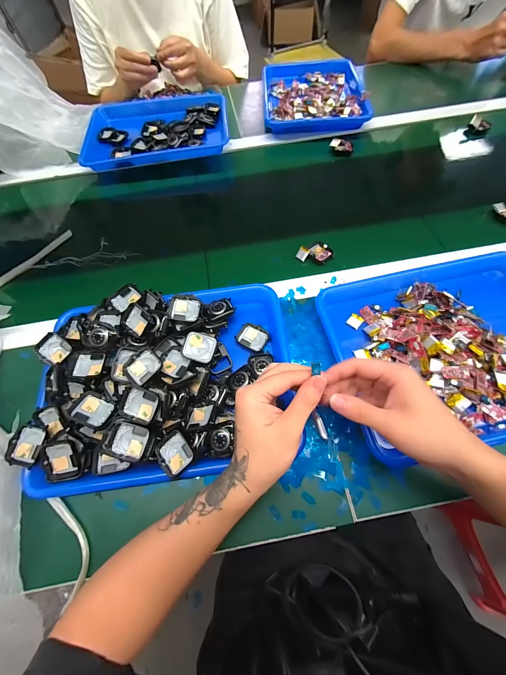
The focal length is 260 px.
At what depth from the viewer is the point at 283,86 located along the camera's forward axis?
0.68m

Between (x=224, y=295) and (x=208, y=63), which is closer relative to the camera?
(x=224, y=295)

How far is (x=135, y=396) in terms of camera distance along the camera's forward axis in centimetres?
30.2

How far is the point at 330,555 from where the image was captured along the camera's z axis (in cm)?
38.8

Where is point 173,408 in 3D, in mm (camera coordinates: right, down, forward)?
(-95, 85, 305)

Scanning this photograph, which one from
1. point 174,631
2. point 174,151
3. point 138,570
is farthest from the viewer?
point 174,631

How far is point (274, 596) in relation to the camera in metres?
0.31

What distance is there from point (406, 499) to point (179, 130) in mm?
792

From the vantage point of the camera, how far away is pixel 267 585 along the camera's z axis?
32.2cm

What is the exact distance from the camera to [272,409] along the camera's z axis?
23.4 cm

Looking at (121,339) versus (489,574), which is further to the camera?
(489,574)

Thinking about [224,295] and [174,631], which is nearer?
[224,295]

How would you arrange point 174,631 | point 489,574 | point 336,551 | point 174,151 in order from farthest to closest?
1. point 174,631
2. point 489,574
3. point 174,151
4. point 336,551

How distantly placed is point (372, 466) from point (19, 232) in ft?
3.17

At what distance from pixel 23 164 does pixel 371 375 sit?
85.9 cm

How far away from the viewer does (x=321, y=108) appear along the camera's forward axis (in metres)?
0.59

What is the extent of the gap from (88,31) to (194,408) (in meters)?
1.00

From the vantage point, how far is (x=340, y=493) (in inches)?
11.83

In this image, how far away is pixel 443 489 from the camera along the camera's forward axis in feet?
0.95

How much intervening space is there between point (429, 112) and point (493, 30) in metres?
0.20

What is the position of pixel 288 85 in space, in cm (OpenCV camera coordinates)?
(9.5, -67.0, 68.3)

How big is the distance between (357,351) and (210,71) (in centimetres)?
86.2

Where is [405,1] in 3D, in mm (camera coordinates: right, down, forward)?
(407, -897, 687)
